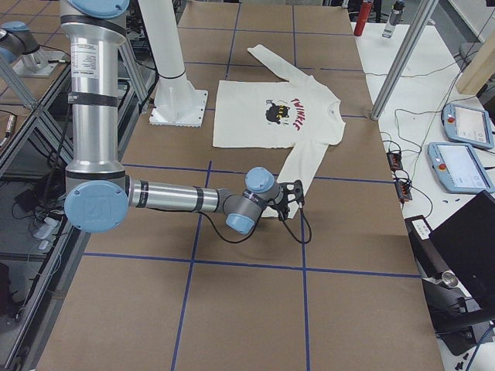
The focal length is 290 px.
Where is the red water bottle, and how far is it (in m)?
(364, 12), 1.969 m
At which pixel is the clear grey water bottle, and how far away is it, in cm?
(395, 15), 196.4 cm
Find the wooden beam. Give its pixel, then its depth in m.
(480, 70), 1.591 m
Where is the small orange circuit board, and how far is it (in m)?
(394, 158), 1.381 m
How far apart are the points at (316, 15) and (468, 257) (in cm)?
188.0
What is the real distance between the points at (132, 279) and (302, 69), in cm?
142.5
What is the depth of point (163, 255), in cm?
103.3
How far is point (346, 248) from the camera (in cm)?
105.4
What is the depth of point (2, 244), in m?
1.82
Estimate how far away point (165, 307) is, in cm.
93.5
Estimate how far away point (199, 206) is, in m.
0.87
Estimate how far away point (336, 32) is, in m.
1.95
